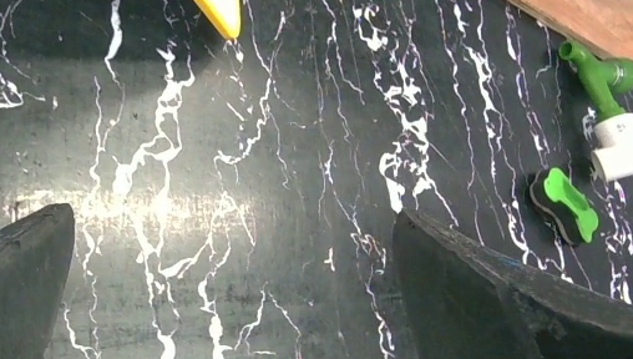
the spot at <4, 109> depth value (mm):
295
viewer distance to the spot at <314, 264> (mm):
392
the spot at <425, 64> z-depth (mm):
503
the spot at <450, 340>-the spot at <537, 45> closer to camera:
spot at <450, 340>
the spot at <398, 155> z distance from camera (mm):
459
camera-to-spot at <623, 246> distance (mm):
603
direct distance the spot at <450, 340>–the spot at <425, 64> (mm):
417
